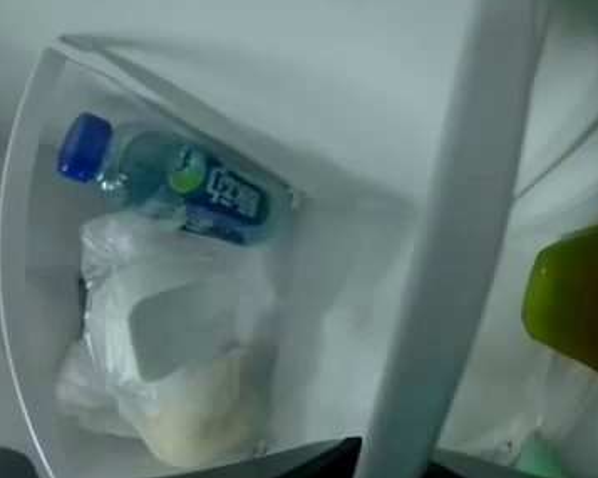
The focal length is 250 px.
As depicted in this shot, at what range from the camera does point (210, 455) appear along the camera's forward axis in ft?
0.742

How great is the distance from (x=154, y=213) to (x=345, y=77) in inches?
5.88

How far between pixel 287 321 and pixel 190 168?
22.1 centimetres

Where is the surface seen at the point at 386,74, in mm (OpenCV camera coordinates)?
(33, -74, 104)

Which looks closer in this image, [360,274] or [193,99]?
[193,99]

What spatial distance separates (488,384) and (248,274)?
31.9 centimetres

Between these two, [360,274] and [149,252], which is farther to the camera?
[360,274]

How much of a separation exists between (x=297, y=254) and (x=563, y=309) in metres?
0.292

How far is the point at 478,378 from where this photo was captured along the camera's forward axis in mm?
210

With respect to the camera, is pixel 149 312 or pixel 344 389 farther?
pixel 344 389

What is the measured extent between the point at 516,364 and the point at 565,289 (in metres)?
0.153

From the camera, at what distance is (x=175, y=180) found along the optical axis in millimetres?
189

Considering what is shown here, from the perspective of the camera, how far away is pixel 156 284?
181 millimetres

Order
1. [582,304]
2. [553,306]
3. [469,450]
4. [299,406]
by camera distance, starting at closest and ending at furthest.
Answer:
[582,304] → [553,306] → [469,450] → [299,406]

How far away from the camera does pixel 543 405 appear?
0.159 m

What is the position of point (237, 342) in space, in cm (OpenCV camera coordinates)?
(-7.2, 10.9, 26.8)

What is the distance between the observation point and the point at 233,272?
0.266 metres

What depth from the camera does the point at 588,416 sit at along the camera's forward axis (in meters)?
0.098

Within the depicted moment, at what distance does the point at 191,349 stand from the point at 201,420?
0.083m

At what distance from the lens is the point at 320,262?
322 millimetres

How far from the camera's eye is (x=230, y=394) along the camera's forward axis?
0.256m

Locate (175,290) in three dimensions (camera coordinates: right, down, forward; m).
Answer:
(-0.096, 0.035, 0.193)

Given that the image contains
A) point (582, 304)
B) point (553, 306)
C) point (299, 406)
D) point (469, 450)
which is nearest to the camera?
point (582, 304)
